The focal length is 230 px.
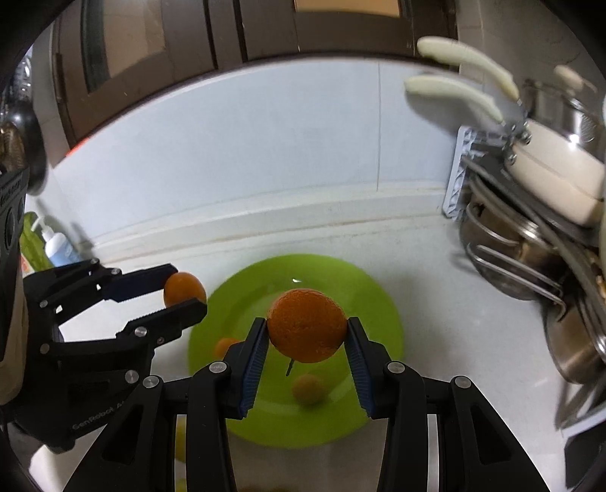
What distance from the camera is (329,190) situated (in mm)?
342

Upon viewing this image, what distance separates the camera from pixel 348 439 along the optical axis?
0.16 m

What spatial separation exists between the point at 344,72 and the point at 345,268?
251 millimetres

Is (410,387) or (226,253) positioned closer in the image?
(410,387)

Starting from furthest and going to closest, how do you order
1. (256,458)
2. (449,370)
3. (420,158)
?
1. (420,158)
2. (449,370)
3. (256,458)

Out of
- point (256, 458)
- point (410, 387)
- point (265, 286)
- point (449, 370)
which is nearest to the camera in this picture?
point (410, 387)

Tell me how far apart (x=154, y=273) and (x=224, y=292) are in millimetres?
134

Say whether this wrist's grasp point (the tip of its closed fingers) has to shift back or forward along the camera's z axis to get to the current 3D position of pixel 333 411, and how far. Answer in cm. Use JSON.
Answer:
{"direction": "forward", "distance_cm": 4.0}

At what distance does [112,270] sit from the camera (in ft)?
0.39

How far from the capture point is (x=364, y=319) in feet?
0.77

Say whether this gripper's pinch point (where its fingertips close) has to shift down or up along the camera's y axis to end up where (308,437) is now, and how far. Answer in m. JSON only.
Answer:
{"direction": "down", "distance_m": 0.109}

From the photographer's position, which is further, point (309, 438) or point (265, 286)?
point (265, 286)

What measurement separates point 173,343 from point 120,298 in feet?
0.49

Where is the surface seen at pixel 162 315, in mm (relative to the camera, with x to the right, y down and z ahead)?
(-80, 31, 109)

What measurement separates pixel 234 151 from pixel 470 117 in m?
0.37

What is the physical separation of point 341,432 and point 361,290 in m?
0.15

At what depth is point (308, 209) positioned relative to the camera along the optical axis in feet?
1.14

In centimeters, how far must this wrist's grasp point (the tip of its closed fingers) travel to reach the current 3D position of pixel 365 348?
4.5

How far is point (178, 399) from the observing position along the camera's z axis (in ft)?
0.20

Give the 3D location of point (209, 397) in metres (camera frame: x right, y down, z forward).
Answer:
(-0.031, 0.044, 0.061)

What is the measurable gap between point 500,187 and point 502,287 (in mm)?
133

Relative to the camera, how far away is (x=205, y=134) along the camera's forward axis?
0.857 ft

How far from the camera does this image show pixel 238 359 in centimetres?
8.5

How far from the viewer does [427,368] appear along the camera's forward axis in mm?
195

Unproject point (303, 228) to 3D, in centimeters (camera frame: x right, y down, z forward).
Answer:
(-0.6, -5.0, 36.8)

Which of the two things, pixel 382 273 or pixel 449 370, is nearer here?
pixel 449 370

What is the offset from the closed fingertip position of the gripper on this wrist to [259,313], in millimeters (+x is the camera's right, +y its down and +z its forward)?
(-56, 26, 131)
